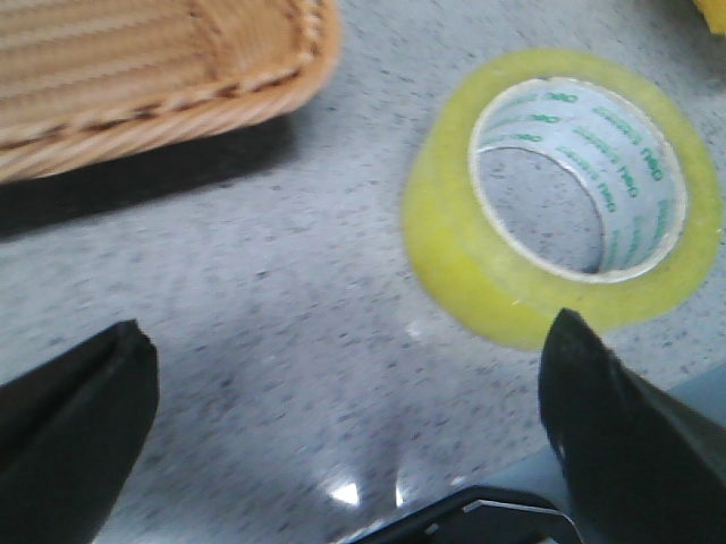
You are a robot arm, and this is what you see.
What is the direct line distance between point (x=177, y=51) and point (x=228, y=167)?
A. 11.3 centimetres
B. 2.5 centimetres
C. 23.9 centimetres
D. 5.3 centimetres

D

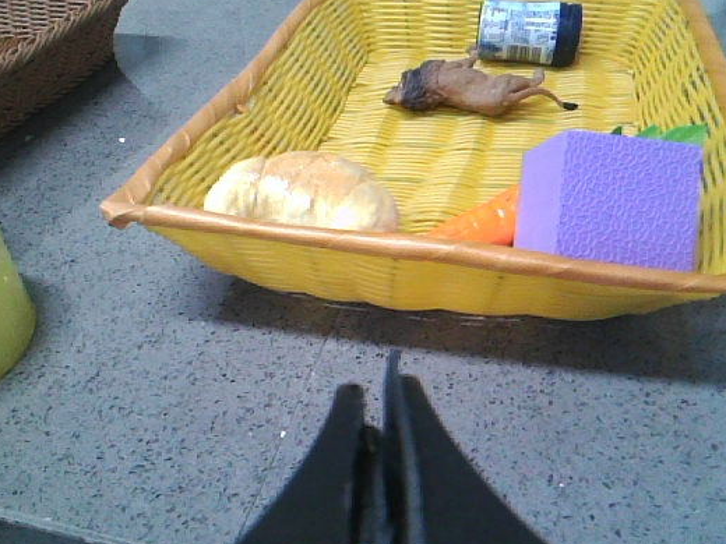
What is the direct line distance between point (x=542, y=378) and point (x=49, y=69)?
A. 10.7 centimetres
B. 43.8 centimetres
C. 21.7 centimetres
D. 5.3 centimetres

B

